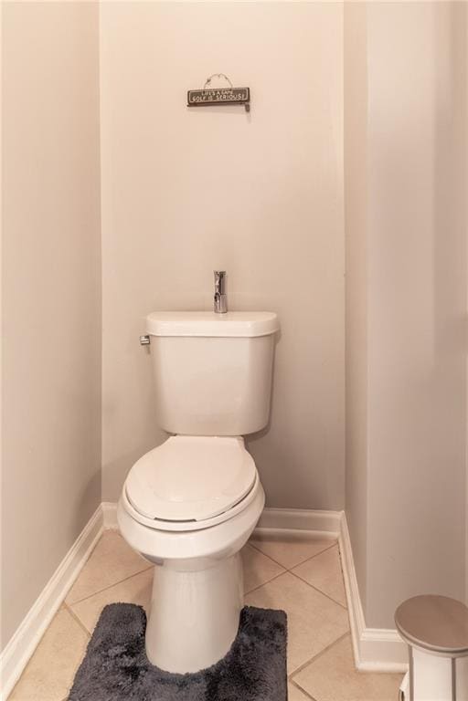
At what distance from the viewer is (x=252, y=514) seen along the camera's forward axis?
121 cm

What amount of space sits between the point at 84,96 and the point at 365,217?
1057 millimetres

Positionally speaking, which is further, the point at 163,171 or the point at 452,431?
the point at 163,171

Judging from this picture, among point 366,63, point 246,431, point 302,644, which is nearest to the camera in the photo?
point 366,63

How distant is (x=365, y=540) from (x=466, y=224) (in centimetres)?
76

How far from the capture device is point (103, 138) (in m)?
1.81

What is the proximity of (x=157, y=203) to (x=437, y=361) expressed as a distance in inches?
43.8

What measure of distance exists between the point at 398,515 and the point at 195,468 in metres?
0.50

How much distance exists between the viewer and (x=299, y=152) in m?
1.74

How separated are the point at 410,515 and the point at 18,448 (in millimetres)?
947

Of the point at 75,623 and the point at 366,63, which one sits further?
the point at 75,623

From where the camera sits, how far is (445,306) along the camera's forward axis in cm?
113

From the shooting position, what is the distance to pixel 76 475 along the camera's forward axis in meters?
1.66

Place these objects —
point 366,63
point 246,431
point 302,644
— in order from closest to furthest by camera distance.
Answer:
point 366,63 < point 302,644 < point 246,431

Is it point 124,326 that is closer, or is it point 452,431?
point 452,431

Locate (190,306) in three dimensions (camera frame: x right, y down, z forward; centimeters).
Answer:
(-15, -16, 183)

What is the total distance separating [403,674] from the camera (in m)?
1.21

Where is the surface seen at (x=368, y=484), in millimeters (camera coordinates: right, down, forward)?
(311, 308, 1190)

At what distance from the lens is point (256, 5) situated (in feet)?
5.65

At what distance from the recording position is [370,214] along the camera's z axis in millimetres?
1136

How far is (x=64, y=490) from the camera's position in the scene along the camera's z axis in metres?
1.56

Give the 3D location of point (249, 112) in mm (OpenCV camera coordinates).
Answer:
(54, -805, 1748)

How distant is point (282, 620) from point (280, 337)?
88 cm
